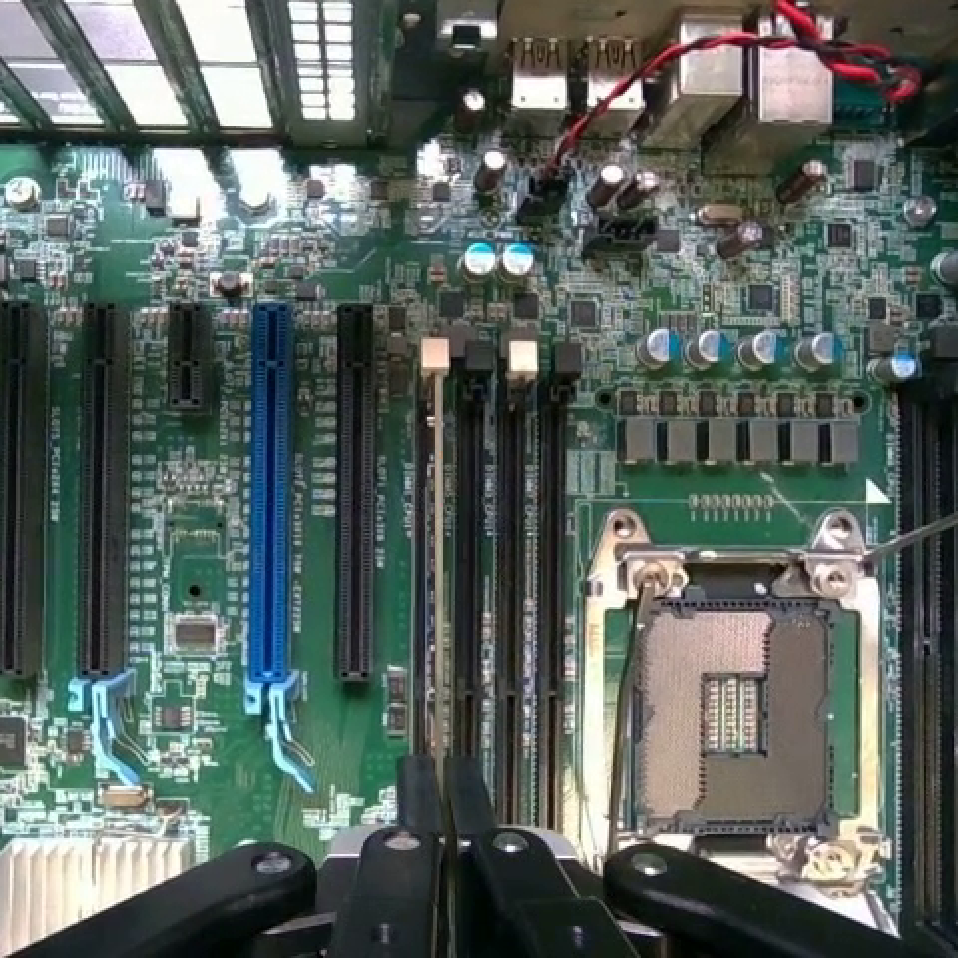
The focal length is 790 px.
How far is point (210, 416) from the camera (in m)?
0.197
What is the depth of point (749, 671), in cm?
19.7
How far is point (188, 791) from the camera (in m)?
0.194
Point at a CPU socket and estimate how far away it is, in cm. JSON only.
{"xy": [733, 713], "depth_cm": 19.7}
